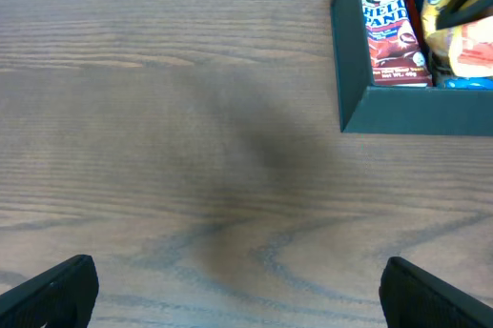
(1) Looking at this frame, how far are the fingertips from the Hello Panda box seen at (400, 69) (inches)?
Solution: About 10.6 in.
